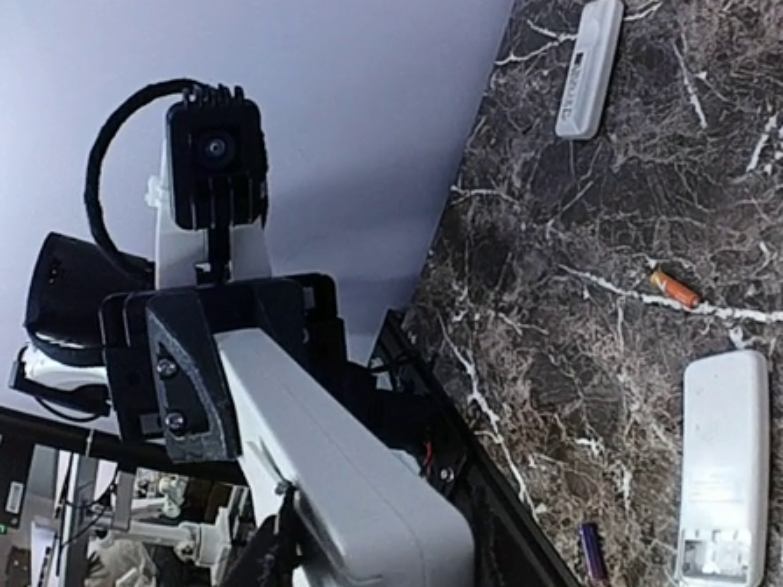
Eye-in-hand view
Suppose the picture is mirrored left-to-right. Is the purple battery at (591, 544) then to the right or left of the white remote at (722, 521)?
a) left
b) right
b)
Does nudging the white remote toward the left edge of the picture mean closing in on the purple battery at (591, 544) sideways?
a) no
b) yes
b)
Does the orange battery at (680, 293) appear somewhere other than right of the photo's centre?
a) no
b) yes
a)
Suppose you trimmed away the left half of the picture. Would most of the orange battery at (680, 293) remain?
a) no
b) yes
b)
